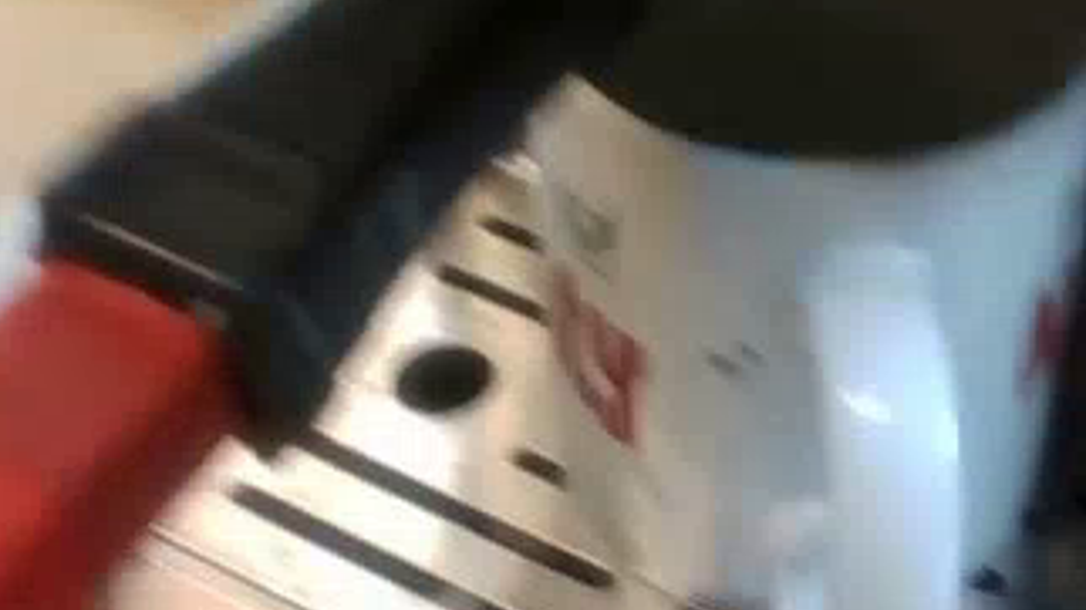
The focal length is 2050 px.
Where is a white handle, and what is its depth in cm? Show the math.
Position in the image: (888, 422)
Edge pixels: (831, 503), (958, 493)
Size in pixels = sqrt((958 - 831)^2 + (503 - 493)^2) = 127 px
Physical size: about 1.5 cm
Distance from the camera = focal length * physical size / size in pixels = 2050 * 1.5 / 127 = 24.2 cm
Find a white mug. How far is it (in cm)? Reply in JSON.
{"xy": [814, 264], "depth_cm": 26.5}
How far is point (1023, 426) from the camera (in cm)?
31.6
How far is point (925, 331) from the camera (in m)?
0.255
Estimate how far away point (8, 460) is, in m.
0.170
